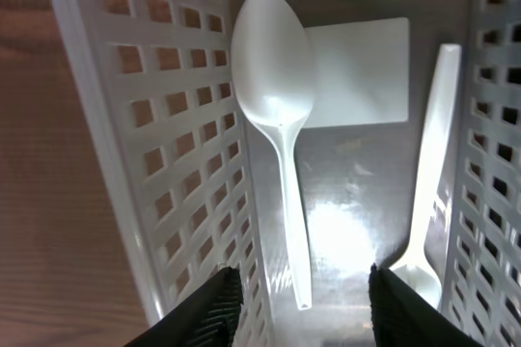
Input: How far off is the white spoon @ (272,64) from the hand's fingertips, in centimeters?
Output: 9.6 centimetres
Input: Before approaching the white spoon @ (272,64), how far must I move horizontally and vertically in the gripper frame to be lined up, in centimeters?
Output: left 1.2 centimetres / up 5.5 centimetres
